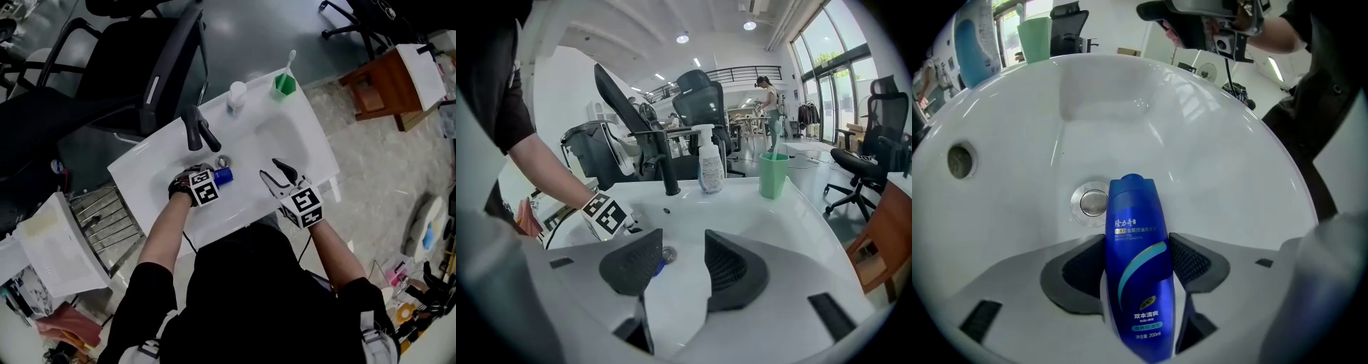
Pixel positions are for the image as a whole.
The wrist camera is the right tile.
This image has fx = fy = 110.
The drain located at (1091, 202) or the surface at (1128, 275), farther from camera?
The drain located at (1091, 202)

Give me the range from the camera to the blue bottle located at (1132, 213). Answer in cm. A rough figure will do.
About 10 cm

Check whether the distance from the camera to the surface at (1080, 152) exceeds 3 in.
Yes

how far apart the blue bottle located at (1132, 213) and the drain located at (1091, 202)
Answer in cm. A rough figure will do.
About 6 cm

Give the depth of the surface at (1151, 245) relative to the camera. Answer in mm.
About 84 mm

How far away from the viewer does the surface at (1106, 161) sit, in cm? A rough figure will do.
About 15 cm

